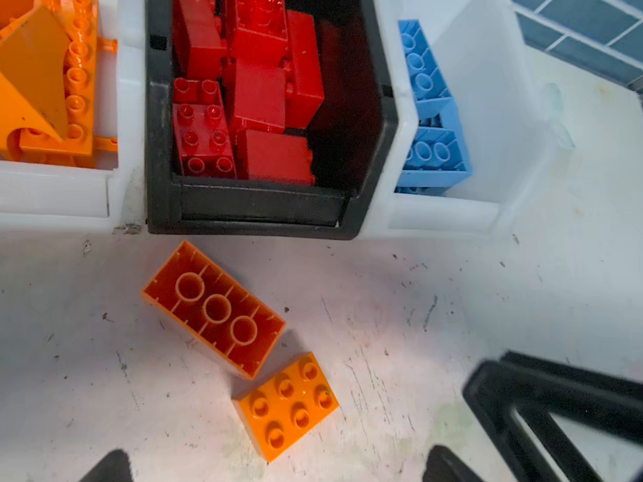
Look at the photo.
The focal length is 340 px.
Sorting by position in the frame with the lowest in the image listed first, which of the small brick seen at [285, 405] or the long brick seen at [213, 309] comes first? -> the small brick
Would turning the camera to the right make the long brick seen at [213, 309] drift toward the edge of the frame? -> yes
